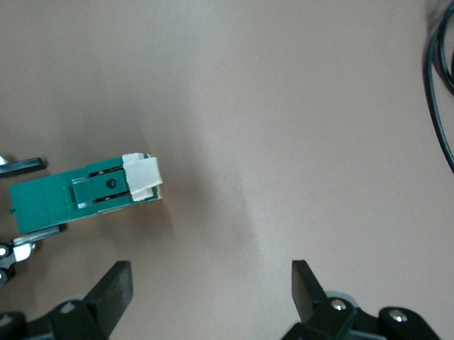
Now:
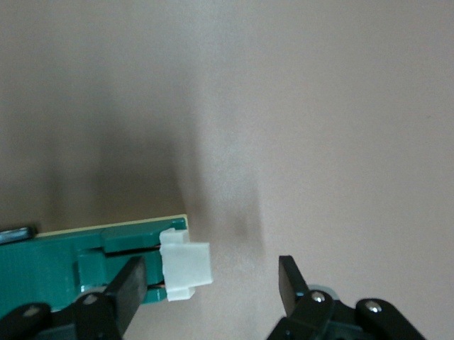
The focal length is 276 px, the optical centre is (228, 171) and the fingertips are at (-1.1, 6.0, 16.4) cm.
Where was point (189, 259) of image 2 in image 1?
[143, 169]
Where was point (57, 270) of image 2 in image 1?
[60, 195]
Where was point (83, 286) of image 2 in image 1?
[79, 204]
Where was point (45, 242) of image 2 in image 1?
[50, 176]
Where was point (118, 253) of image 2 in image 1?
[97, 174]
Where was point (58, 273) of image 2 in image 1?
[61, 196]
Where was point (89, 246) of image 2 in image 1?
[79, 176]
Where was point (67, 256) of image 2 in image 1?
[65, 184]
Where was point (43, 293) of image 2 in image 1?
[53, 213]
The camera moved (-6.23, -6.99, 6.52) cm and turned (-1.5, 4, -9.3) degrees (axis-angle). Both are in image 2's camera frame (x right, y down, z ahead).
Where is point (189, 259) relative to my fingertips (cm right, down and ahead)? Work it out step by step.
In image 1: (143, 169)
Lens distortion: small
With the camera's turn undone = (143, 169) rotated by (1.5, -4, 9.3) degrees = (123, 146)
Parallax in y = 146 - 259 = -113 px
Pixels from centre = 146 - 171 = -25 px
Depth = (focal length * move down - pixels from centre * move ahead) / parallax = (276 * (-6.99) - (-25) * 6.52) / (-113) = (-1929.24 - (-163)) / (-113) = -1766.24 / (-113) = 15.6 cm
Right of the camera = (x - centre x) * depth / focal length = (189 - 228) * 15.6 / 276 = -2.2 cm
Down from the camera = (y - centre y) * depth / focal length = (259 - 171) * 15.6 / 276 = 5.0 cm
From the fingertips = (right, down, depth) - fingertips = (-2.2, 5.0, 15.6) - (-1.1, 6.0, 16.4) = (-1.1, -1.0, -0.8) cm
Between the fingers? yes
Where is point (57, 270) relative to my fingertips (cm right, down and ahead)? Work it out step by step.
In image 1: (60, 195)
Lens distortion: small
With the camera's turn undone = (60, 195) rotated by (1.5, -4, 9.3) degrees = (31, 158)
Parallax in y = 158 - 270 = -112 px
Pixels from centre = 158 - 171 = -13 px
Depth = (focal length * move down - pixels from centre * move ahead) / parallax = (276 * (-6.99) - (-13) * 6.52) / (-112) = (-1929.24 - (-84.76)) / (-112) = -1844.48 / (-112) = 16.5 cm
Right of the camera: about -10.4 cm
Down from the camera: about 6.1 cm
From the fingertips = (right, down, depth) - fingertips = (-10.4, 6.1, 16.5) - (-1.1, 6.0, 16.4) = (-9.3, 0.1, 0.1) cm
Between the fingers? no
